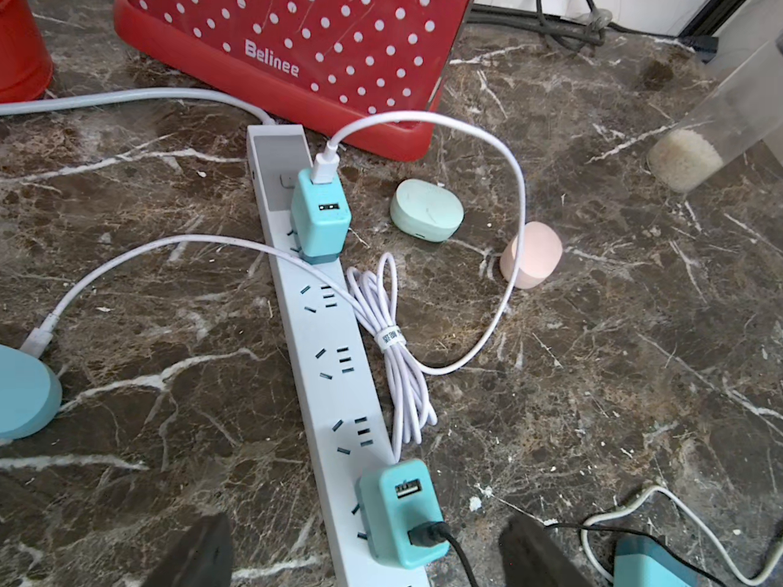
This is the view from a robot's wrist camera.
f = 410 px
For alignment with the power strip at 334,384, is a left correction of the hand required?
yep
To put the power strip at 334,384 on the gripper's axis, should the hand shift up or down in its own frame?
down
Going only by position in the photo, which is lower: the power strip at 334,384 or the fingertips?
the fingertips
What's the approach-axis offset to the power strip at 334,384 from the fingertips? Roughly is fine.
0.14 m
